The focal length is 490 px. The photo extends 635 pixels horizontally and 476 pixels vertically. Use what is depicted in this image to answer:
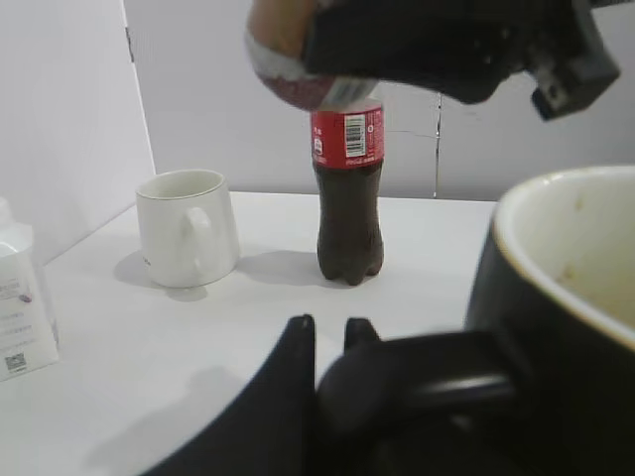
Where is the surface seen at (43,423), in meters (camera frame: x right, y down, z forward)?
(-0.174, 0.129, 0.312)

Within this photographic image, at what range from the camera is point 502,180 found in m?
0.645

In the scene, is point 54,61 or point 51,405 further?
point 54,61

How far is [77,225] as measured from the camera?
56.2 cm

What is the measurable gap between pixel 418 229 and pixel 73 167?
394mm

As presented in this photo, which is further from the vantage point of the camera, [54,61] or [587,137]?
[587,137]

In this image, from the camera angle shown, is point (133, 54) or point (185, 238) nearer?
point (185, 238)

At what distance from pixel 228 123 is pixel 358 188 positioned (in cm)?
32.1

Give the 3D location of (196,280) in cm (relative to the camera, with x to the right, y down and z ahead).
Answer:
(-11.2, 5.6, 45.2)

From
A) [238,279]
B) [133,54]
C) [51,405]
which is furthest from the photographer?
[133,54]

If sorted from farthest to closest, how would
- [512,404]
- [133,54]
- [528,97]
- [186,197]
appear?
[133,54] > [528,97] > [186,197] > [512,404]

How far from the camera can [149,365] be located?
360 mm

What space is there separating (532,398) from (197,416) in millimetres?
288

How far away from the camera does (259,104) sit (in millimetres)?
655

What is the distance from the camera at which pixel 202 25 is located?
0.628 m

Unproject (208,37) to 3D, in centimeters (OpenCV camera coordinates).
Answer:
(-14.1, -23.5, 63.2)

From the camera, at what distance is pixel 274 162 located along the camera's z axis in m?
0.683

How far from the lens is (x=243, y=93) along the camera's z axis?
0.653 metres

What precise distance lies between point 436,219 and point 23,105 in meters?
0.450

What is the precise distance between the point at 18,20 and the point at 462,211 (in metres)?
0.511

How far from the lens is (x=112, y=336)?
39.3cm

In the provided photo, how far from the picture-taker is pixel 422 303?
41.6cm

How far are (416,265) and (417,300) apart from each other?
0.064 metres
